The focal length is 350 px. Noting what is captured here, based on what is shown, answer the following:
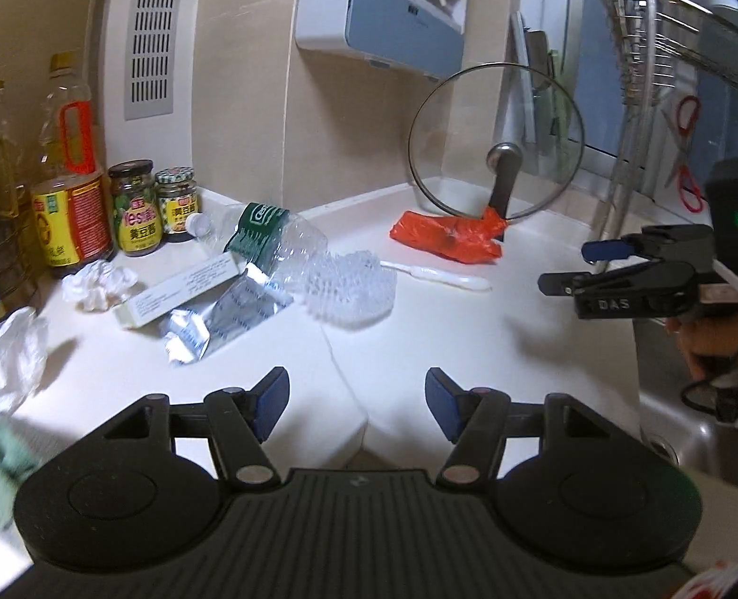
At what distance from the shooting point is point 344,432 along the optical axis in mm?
236

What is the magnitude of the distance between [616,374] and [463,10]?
57.3 centimetres

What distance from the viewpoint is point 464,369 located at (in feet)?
1.00

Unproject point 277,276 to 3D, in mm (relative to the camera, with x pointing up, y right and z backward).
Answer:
(24, -98, -370)

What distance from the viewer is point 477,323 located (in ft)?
1.22

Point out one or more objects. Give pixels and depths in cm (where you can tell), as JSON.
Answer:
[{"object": "glass pot lid", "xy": [498, 140]}, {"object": "metal rack", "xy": [651, 84]}, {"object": "white plastic bag", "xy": [13, 358]}, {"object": "clear plastic tray", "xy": [353, 291]}, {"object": "white counter", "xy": [462, 339], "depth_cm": 34.3}, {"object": "orange bag", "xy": [448, 235], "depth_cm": 46.9}]

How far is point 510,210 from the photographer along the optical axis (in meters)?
0.67

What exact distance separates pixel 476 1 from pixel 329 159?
20.77 inches

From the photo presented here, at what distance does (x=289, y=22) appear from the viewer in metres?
0.28

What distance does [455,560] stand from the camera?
40mm

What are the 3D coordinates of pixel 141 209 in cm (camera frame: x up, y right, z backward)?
(11.4, -29.1, -37.4)

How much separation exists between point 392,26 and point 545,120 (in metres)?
0.46

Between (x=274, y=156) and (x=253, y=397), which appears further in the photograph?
(x=274, y=156)

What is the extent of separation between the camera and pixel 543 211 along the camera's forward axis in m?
0.64

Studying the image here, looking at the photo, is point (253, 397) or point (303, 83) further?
point (303, 83)

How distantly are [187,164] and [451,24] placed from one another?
1.518ft

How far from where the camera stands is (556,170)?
625 millimetres

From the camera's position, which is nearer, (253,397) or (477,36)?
(253,397)
